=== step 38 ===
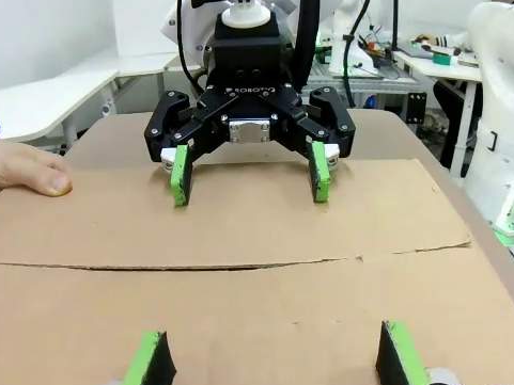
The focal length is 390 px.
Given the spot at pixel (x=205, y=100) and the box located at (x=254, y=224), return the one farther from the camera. the spot at pixel (x=205, y=100)
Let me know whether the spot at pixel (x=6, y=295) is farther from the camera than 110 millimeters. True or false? true
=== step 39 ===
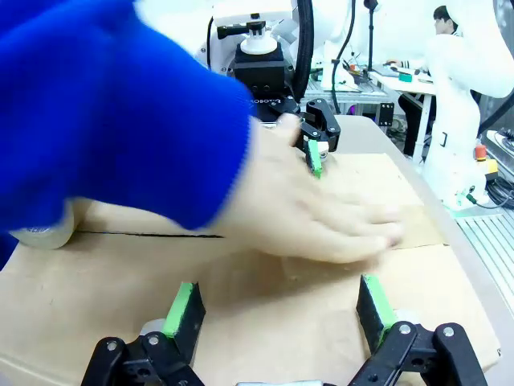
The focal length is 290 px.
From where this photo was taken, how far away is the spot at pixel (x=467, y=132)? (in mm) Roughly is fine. ~509 millimeters
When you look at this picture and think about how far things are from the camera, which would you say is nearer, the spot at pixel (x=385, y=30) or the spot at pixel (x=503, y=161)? the spot at pixel (x=503, y=161)
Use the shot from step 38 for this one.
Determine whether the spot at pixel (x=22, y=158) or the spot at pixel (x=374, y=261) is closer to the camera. the spot at pixel (x=374, y=261)
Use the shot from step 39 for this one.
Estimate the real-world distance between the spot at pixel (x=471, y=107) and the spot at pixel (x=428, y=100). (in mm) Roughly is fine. ~1132 millimeters
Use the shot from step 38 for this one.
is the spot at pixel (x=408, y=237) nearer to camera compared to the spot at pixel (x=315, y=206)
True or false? true
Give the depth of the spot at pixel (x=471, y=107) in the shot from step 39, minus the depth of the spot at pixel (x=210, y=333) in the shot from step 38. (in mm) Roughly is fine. 336 millimeters
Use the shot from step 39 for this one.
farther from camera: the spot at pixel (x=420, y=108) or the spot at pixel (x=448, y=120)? the spot at pixel (x=420, y=108)
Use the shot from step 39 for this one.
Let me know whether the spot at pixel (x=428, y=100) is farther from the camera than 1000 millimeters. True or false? true
